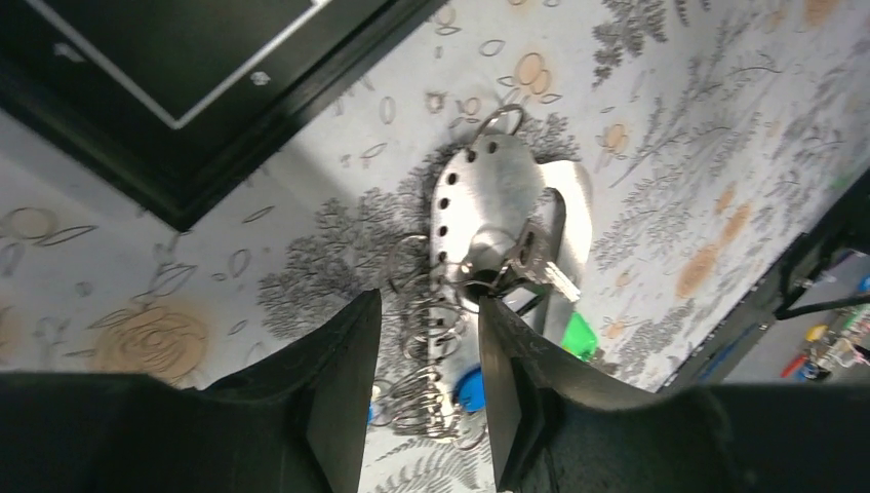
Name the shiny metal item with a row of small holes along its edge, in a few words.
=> A metal key holder with rings
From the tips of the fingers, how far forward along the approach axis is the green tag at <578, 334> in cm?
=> The green tag at <578, 334> is 3.8 cm ahead.
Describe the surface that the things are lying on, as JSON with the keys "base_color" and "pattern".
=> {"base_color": "white", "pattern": "grey and orange flowers and leaves"}
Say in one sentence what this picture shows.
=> Two black gripper fingers reach toward a metal key holder with rings and keys on a floral-patterned surface, beside the corner of a dark rectangular object.
